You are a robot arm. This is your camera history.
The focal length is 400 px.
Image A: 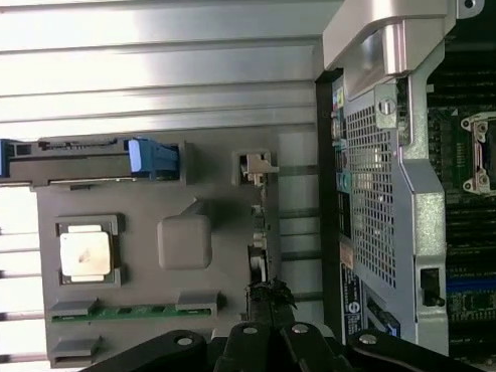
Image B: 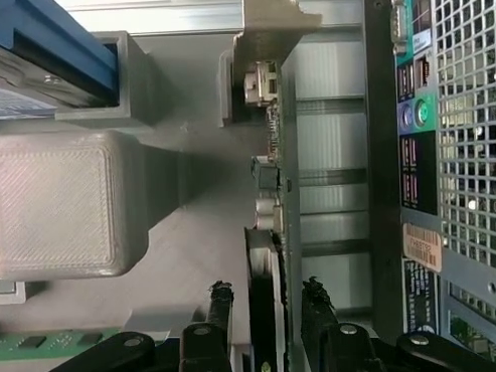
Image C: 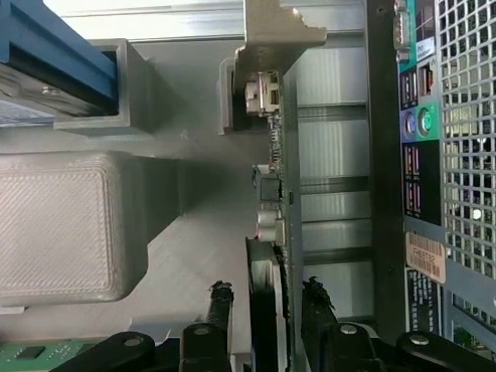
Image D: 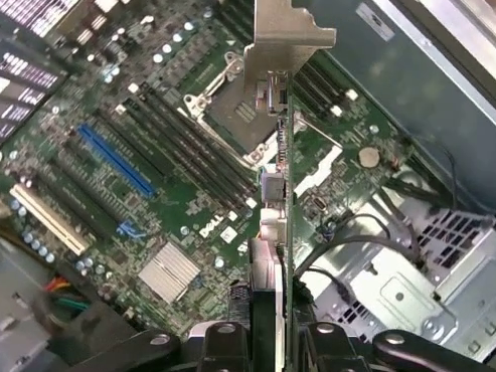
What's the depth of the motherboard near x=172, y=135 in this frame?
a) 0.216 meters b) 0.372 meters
b

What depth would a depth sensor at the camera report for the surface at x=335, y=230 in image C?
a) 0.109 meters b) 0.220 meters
b

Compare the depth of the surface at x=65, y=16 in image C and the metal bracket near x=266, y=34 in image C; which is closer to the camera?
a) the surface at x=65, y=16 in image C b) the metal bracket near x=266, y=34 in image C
b

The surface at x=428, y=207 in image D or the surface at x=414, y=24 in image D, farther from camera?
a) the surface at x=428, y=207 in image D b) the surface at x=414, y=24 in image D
a

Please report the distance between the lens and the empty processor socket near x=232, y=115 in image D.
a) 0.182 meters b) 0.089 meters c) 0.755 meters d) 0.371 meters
d

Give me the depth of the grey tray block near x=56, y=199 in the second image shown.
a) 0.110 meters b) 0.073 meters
b

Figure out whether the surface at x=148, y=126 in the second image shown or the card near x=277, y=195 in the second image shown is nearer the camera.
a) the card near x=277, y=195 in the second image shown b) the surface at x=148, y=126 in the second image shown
a

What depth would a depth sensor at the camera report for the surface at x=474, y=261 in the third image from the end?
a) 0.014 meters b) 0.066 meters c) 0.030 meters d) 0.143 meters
d

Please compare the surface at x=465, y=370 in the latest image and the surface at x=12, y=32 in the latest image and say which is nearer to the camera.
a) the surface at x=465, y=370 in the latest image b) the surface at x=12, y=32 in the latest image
a

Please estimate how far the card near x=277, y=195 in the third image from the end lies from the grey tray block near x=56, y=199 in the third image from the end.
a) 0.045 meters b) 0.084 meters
b

